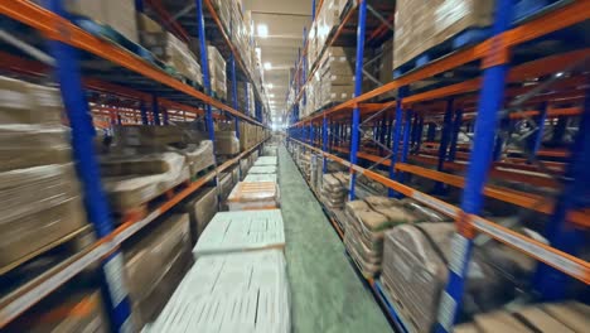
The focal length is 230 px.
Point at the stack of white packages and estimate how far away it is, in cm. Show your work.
Location: (242, 232)
Endpoints: (197, 242), (283, 225)
Span in pixels = √((283 − 197)² + (242 − 225)²) = 88 px
Physical span ≈ 102.0 cm
Depth = focal length × physical span / span in pixels = 230 × 102.0 / 88 = 266.6 cm
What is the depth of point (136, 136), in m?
2.827
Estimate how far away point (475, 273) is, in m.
1.951
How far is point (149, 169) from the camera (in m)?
2.417
